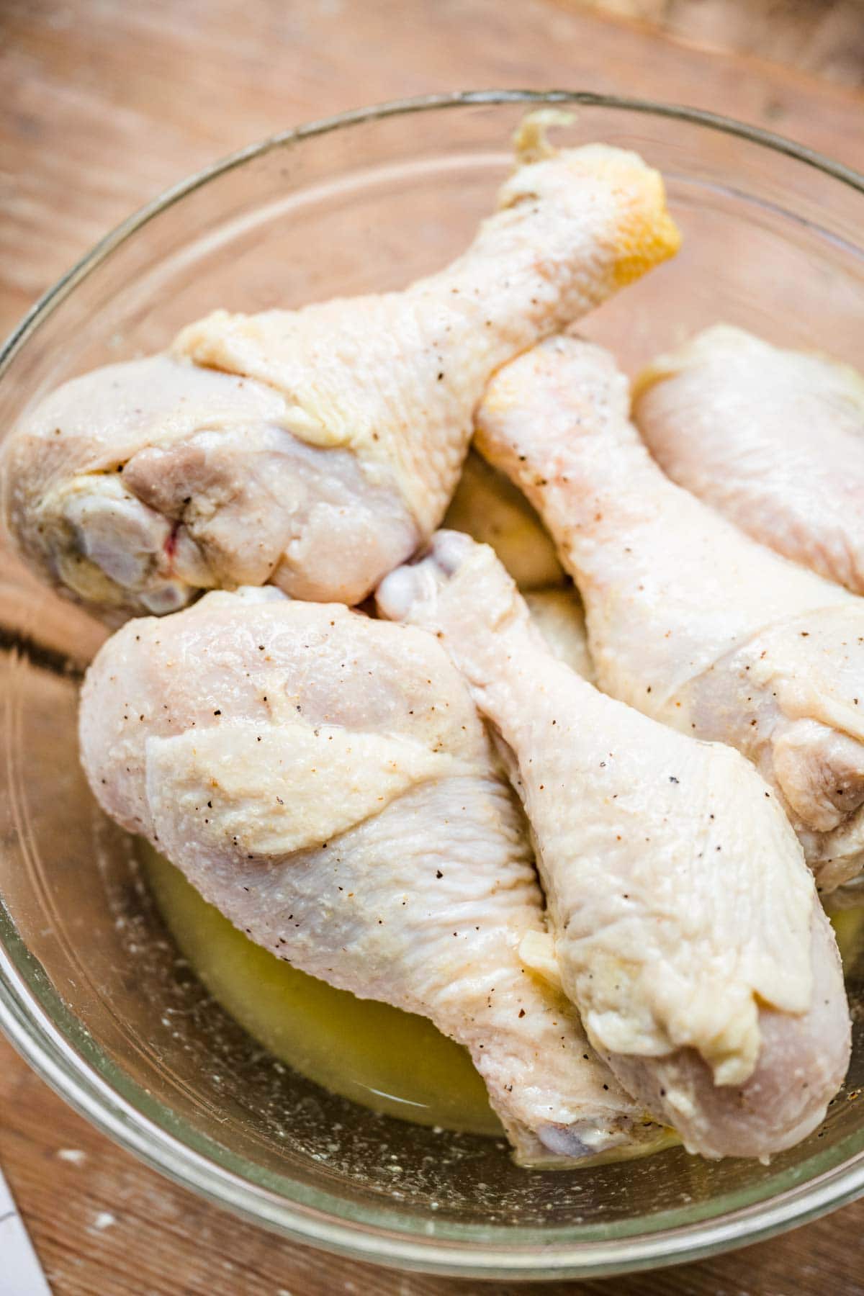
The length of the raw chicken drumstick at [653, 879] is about 0.125 m.
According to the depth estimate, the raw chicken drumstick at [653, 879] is 0.278 m from the camera.
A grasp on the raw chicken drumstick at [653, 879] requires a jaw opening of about 0.052 m.
